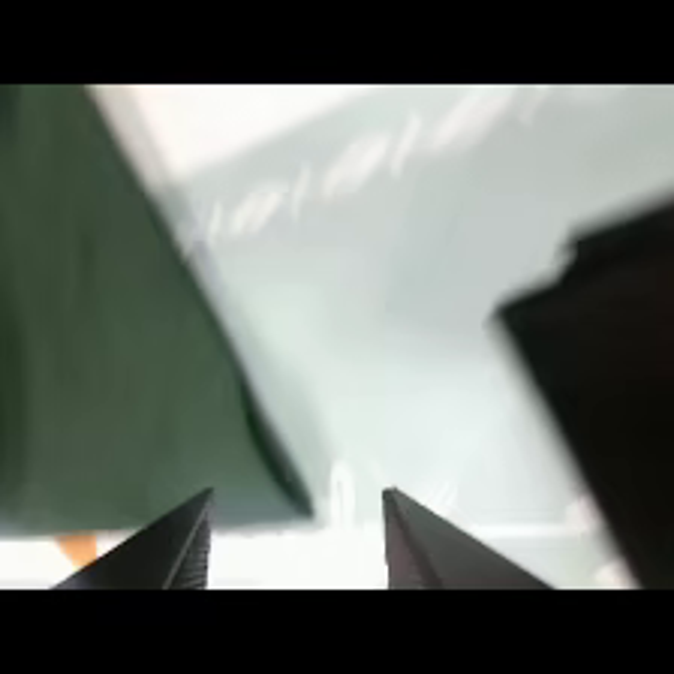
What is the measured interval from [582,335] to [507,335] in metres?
0.020

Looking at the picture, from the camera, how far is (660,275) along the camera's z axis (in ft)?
0.541

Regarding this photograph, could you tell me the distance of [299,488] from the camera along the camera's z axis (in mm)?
262

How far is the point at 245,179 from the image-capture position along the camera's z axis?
0.221m

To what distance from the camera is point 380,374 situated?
8.70 inches

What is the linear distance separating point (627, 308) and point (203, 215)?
136 mm

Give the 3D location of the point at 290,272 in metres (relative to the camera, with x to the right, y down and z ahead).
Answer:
(-0.001, -0.033, 0.225)

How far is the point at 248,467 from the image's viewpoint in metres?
0.273

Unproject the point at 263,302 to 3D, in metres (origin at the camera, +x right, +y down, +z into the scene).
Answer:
(-0.010, -0.025, 0.237)

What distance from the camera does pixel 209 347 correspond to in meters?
0.259

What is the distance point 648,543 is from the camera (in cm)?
19.4

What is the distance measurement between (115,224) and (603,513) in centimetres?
19.3

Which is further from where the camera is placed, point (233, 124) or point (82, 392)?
point (82, 392)

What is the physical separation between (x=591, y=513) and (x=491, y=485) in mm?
29

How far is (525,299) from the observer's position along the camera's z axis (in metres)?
0.186

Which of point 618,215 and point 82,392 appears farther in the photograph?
point 82,392

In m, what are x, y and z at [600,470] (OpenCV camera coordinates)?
(0.086, 0.027, 0.193)

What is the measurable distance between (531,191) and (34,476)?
11.54 inches

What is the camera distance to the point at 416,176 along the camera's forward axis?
189mm

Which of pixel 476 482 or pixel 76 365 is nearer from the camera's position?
pixel 476 482

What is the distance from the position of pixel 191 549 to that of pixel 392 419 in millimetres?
89
